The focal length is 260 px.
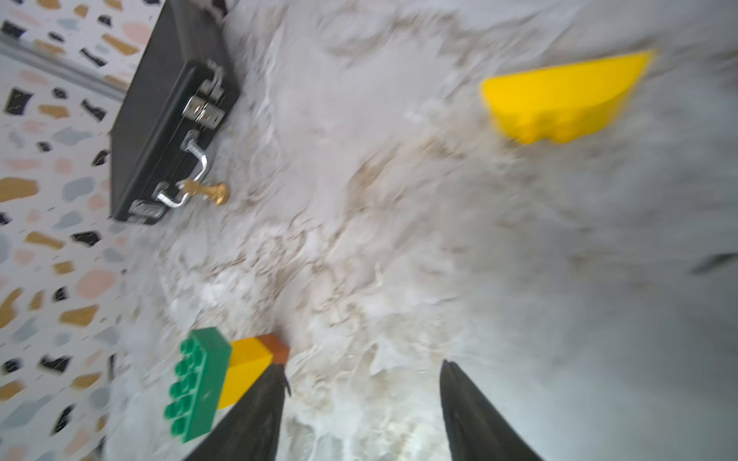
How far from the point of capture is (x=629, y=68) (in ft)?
0.34

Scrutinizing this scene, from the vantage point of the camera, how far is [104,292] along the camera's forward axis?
0.56m

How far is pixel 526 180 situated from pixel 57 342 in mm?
813

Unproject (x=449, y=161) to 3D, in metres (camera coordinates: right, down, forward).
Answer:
(0.059, -0.043, 0.176)

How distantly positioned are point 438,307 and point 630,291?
0.09 m

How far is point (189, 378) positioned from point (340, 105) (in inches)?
9.37

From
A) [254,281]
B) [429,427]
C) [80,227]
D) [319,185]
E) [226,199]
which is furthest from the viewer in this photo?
[80,227]

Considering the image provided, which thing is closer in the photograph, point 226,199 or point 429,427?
point 429,427

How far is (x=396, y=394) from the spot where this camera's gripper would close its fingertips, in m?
0.10

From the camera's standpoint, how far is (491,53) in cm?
17.0

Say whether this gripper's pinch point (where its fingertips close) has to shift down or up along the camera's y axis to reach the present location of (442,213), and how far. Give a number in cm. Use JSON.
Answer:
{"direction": "up", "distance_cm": 6.0}

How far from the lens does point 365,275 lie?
20.3 centimetres

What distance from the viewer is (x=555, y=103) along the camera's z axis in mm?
119

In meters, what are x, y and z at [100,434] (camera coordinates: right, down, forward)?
(-0.547, 0.400, 0.536)

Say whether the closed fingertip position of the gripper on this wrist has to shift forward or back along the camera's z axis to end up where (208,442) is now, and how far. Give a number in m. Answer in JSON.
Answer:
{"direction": "back", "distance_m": 0.035}

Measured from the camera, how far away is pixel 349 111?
9.25 inches

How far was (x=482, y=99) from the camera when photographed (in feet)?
0.56

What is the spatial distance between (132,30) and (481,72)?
2.144ft

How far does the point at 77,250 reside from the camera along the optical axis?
1.769 feet

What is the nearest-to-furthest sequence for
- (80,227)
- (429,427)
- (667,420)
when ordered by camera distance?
(667,420) → (429,427) → (80,227)

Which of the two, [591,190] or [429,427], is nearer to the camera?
[591,190]

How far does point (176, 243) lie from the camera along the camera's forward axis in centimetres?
41.2

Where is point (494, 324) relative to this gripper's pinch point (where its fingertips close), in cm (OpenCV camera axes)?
(7.5, 0.1, 5.4)

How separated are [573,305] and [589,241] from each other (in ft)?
0.10

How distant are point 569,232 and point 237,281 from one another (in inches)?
12.17

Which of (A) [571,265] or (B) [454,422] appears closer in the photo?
(B) [454,422]

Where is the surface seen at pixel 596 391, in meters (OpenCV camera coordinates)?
(0.110, 0.072, 0.122)
